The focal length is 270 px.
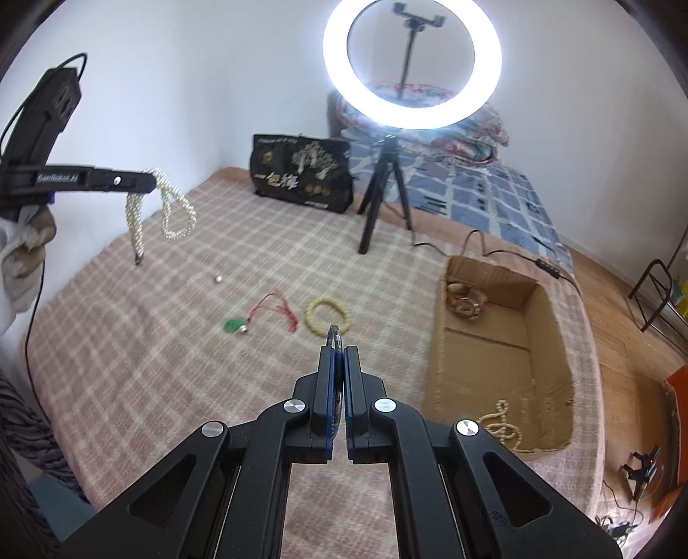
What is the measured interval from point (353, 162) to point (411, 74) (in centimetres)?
89.5

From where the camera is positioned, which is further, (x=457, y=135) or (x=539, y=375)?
(x=457, y=135)

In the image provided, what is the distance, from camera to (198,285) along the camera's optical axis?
1.168 feet

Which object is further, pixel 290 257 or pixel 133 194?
pixel 290 257

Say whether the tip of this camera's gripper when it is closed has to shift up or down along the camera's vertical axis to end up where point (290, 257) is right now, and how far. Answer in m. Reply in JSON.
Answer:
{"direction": "up", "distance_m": 0.081}

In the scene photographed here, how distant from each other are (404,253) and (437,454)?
40.1 centimetres

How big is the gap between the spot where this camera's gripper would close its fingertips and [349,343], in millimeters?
181

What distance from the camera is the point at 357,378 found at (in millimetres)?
93

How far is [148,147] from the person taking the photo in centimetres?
41.8

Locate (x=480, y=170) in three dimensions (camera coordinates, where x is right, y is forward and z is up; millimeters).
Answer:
(622, 958, 505)

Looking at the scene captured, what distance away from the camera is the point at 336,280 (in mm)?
384

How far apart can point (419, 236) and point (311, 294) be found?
25.2cm

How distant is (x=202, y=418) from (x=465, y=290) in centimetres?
38.0

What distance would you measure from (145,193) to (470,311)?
0.389 meters

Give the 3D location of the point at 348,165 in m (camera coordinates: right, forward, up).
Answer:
(0.020, 0.467, 0.229)

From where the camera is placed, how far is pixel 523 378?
26.6 cm

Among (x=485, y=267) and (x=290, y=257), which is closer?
(x=485, y=267)

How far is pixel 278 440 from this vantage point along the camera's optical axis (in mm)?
61

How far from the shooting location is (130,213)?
0.563 ft

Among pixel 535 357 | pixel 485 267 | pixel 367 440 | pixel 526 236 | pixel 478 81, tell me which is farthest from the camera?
pixel 526 236

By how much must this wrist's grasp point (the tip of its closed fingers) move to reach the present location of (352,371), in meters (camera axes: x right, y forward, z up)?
(0.004, -0.032, 0.004)

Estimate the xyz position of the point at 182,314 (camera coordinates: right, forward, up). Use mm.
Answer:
(-212, 316, -39)

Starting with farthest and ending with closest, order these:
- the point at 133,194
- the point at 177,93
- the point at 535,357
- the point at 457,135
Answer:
1. the point at 457,135
2. the point at 177,93
3. the point at 535,357
4. the point at 133,194

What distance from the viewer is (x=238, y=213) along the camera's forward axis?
1.659ft

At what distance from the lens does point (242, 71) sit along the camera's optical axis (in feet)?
1.720

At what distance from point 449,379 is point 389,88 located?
3.555 feet

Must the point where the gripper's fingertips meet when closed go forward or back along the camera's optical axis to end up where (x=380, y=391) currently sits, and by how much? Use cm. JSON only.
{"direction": "back", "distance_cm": 4.1}
